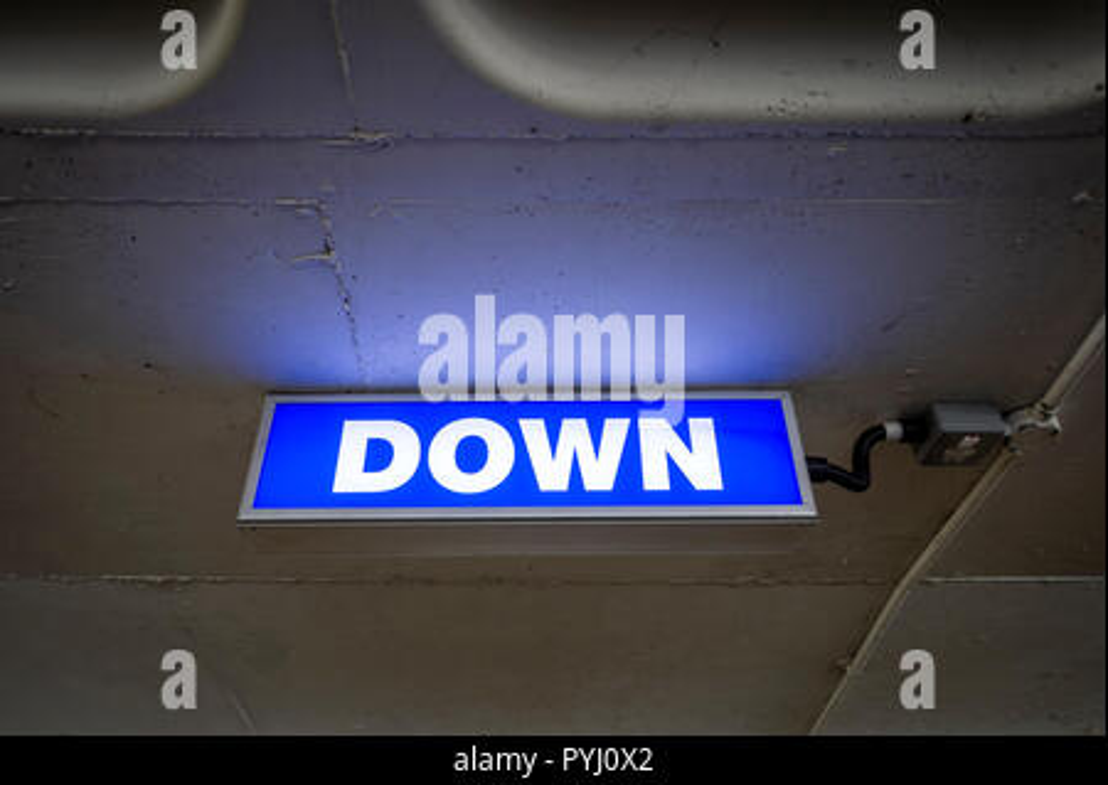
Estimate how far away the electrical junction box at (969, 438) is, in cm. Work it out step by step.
Opposite edges: (925, 434), (1009, 434)
True size ≈ 20.5 cm
Size in pixels = 1009 − 925 = 84 px
Focal length ≈ 760 px
Depth = focal length × true size / size in pixels = 760 × 20.5 / 84 = 185.5 cm
